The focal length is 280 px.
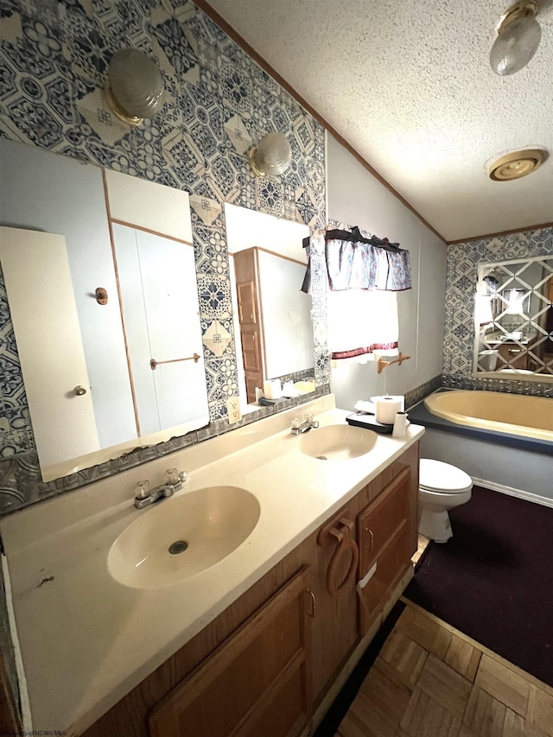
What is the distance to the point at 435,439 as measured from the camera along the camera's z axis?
2.34 m

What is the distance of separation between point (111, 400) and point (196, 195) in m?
0.80

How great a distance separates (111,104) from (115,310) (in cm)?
61

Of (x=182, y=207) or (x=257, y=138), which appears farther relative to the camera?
(x=257, y=138)

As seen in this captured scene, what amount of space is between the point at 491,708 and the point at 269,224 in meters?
2.07

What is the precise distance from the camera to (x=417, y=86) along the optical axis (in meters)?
1.28

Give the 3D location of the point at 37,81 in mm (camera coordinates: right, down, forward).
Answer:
(-625, -751, 744)

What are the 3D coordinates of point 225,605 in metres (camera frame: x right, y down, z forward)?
(-0.11, 0.48, 0.58)

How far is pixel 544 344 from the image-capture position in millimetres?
2705

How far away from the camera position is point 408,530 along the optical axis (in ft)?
4.60

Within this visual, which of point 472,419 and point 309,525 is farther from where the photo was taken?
point 472,419

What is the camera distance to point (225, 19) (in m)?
1.10

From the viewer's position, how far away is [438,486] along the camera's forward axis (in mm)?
1606

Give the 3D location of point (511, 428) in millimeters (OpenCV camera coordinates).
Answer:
(1728, 444, 2086)

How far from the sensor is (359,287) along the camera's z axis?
180cm

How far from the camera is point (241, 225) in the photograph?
1229 millimetres

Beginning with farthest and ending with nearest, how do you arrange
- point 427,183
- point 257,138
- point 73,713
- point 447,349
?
point 447,349 → point 427,183 → point 257,138 → point 73,713

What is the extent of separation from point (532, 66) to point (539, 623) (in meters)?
2.39

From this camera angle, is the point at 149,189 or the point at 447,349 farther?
the point at 447,349

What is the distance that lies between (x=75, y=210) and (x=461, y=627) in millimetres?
2190

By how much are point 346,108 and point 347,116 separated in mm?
50

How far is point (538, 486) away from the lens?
1980 millimetres

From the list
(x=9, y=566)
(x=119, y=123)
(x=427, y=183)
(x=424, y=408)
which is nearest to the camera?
(x=9, y=566)
